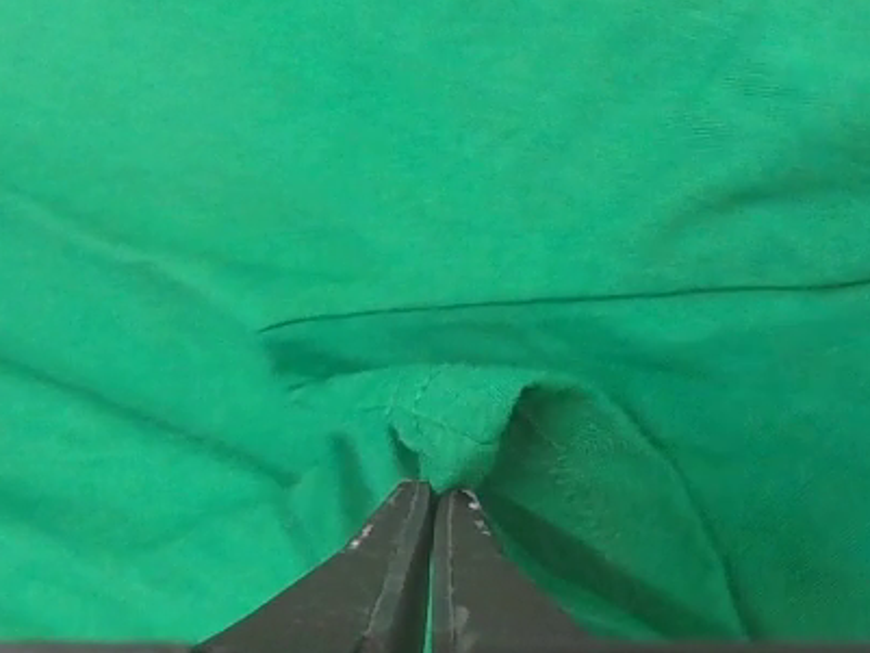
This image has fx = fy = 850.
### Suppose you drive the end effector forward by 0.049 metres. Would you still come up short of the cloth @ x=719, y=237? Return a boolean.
false

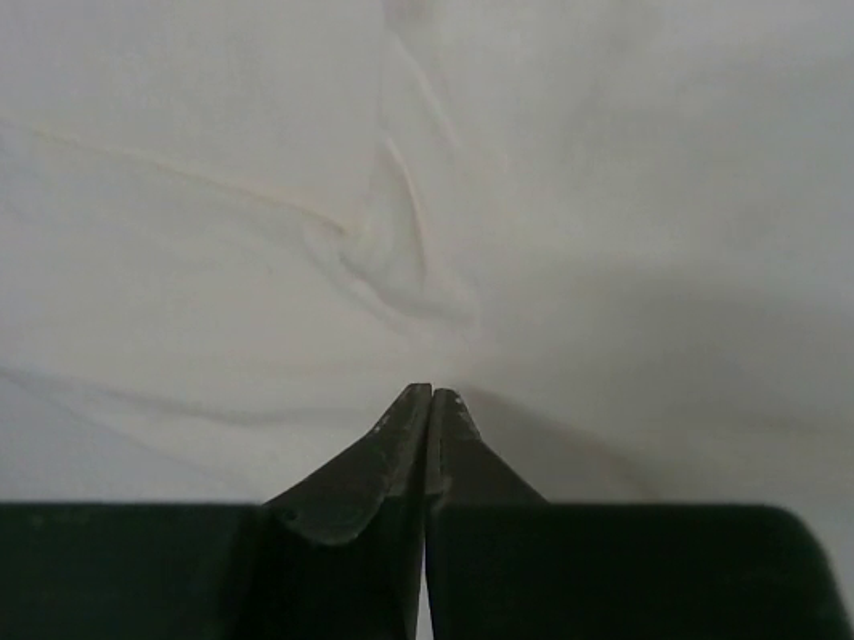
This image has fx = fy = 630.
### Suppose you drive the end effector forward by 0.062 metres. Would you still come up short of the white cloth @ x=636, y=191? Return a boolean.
false

